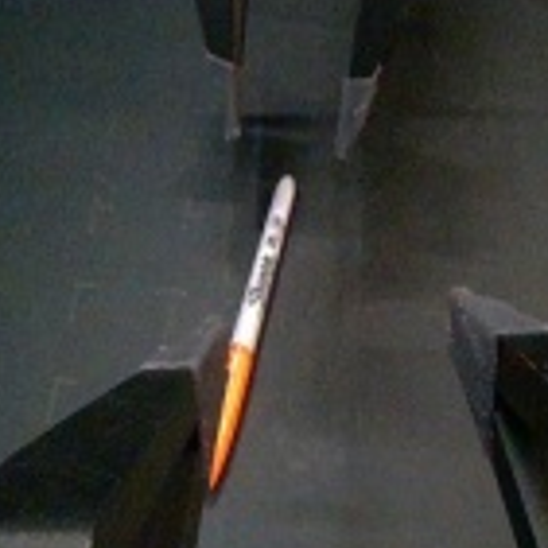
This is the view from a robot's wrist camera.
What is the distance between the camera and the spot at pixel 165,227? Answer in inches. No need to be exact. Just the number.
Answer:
13
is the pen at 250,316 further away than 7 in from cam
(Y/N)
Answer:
Y
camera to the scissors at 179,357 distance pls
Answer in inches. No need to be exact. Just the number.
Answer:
can't see any scissors
